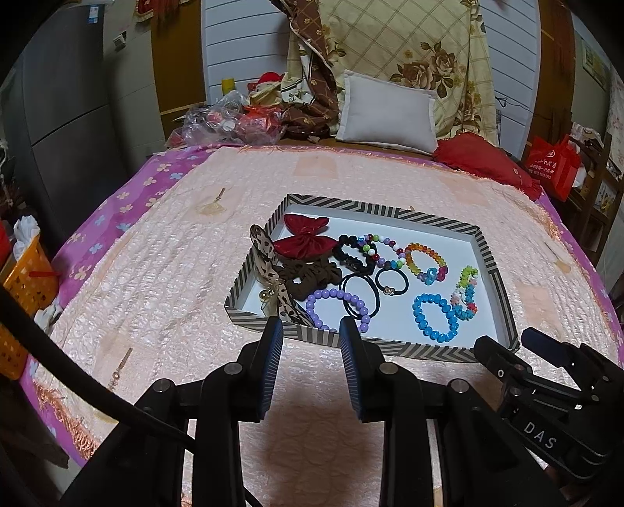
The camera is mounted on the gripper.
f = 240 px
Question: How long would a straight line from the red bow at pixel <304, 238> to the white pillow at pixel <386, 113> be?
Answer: Roughly 77.3 centimeters

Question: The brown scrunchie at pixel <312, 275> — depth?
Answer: Roughly 27.0 centimeters

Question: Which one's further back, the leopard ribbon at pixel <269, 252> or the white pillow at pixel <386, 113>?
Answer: The white pillow

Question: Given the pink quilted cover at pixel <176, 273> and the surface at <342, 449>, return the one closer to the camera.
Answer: The surface at <342, 449>

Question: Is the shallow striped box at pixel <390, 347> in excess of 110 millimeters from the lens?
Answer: Yes

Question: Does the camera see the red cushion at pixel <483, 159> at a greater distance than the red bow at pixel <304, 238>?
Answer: Yes

